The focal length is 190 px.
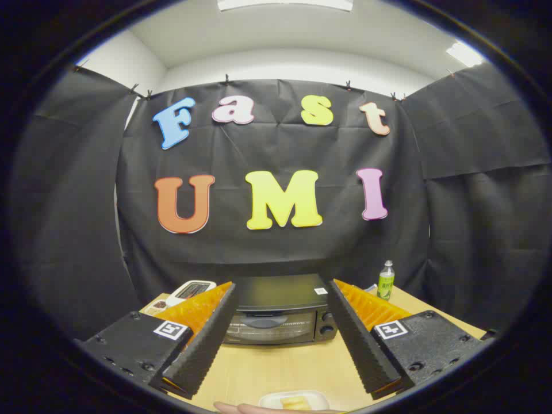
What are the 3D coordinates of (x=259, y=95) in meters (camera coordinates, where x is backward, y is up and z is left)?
(-0.906, 0.765, 0.111)

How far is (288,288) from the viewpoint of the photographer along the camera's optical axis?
0.501m

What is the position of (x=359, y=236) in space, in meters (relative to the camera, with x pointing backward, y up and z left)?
(-0.833, -0.163, -0.405)

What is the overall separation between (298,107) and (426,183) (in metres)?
0.947

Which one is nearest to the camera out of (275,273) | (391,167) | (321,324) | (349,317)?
(349,317)

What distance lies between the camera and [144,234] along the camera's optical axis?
70.5 centimetres

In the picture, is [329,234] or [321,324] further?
[329,234]

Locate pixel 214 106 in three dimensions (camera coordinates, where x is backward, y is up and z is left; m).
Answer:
(-0.873, 0.663, 0.364)

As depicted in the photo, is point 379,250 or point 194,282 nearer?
point 194,282

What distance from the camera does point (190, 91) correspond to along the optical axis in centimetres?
85.9

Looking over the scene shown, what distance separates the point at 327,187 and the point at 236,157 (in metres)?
0.472

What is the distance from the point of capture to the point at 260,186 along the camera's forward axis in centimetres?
84.5

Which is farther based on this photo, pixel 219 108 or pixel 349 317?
pixel 219 108

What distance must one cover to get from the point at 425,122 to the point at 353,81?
0.642 metres

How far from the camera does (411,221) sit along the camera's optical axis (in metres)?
0.862

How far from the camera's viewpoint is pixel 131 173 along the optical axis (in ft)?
2.383

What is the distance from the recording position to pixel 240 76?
0.925 metres

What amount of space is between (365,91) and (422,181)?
86.3cm

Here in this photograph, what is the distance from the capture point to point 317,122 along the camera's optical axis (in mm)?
919

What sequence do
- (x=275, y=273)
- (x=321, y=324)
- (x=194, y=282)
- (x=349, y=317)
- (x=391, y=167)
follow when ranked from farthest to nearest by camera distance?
(x=391, y=167) → (x=275, y=273) → (x=194, y=282) → (x=321, y=324) → (x=349, y=317)

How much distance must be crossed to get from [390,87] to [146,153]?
190.2 centimetres

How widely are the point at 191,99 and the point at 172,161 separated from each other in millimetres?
491

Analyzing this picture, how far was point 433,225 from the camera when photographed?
0.803 m
